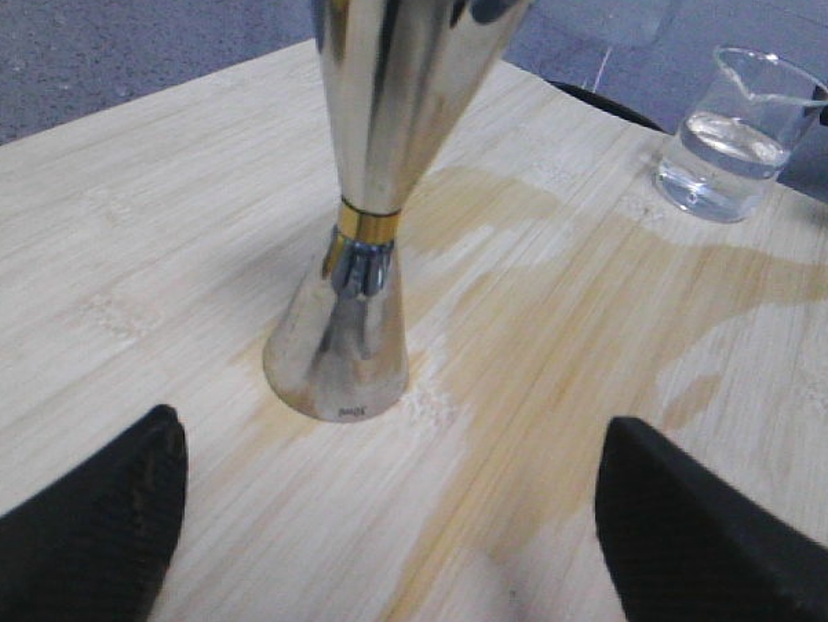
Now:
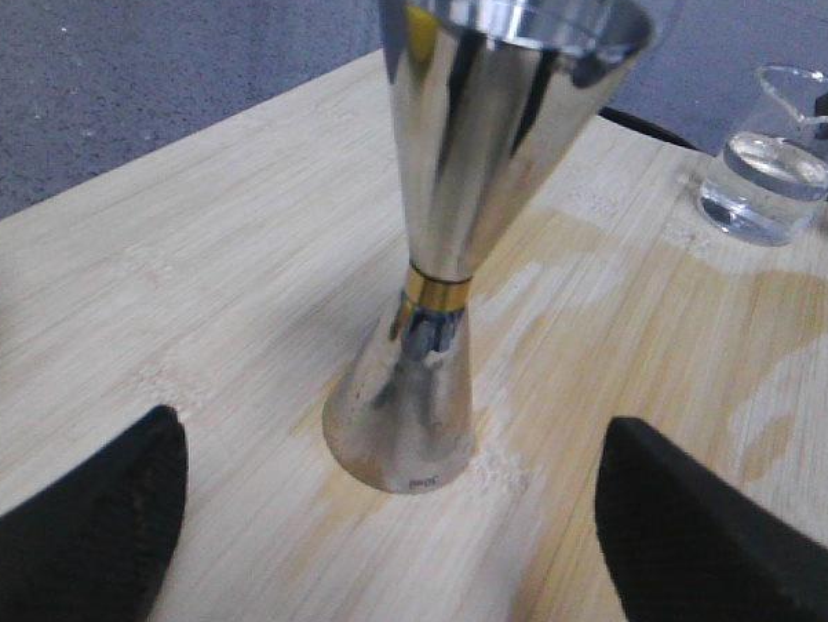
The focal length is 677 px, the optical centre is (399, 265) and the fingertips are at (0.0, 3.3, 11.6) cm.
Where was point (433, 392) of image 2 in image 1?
[363, 323]
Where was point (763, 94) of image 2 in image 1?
[720, 74]
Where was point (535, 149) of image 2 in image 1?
[447, 85]
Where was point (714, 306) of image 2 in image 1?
[658, 274]
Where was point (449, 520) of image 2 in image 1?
[374, 447]
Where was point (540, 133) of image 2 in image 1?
[452, 67]
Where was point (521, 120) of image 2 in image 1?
[434, 54]
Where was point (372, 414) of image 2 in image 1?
[305, 344]
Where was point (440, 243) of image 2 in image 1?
[367, 177]
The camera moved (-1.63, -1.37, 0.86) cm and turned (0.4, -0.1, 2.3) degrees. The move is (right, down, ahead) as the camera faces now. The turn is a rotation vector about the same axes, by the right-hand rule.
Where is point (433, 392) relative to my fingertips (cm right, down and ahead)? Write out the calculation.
Same point in image 1: (363, 323)
Lens distortion: small
Without the rotation = (363, 323) rotated by (-0.4, 0.1, -2.3) degrees = (367, 329)
Disparity in x = 367 - 433 = -66 px
Pixels from centre = 367 - 399 = -32 px
Depth = (focal length · move right - pixels from centre · move ahead) / disparity = (677 · (-1.63) - (-32) · 0.86) / (-66) = (-1103.51 - (-27.52)) / (-66) = -1075.99 / (-66) = 16.3 cm
Right of the camera = (x - centre x) · depth / focal length = (433 - 399) · 16.3 / 677 = 0.8 cm
Down from the camera = (y - centre y) · depth / focal length = (392 - 265) · 16.3 / 677 = 3.1 cm
From the fingertips = (right, down, depth) - fingertips = (0.8, 3.1, 16.3) - (0.0, 3.3, 11.6) = (0.8, -0.2, 4.7) cm
Is that point where the fingertips would close? no
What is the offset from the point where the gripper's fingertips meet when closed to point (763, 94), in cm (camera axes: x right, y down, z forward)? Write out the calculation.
Same point in image 1: (720, 74)
Lens distortion: small
Without the rotation = (720, 74) rotated by (-0.4, 0.1, -2.3) degrees = (713, 66)
Disparity in x = 713 - 763 = -50 px
Pixels from centre = 713 - 399 = 314 px
Depth = (focal length · move right - pixels from centre · move ahead) / disparity = (677 · (-1.63) - 314 · 0.86) / (-50) = (-1103.51 - 270.04) / (-50) = -1373.55 / (-50) = 27.5 cm
Right of the camera ≈ 14.7 cm
Down from the camera ≈ -6.8 cm
From the fingertips = (right, down, depth) - fingertips = (14.7, -6.8, 27.5) - (0.0, 3.3, 11.6) = (14.7, -10.1, 15.9) cm
Is that point where the fingertips would close? no
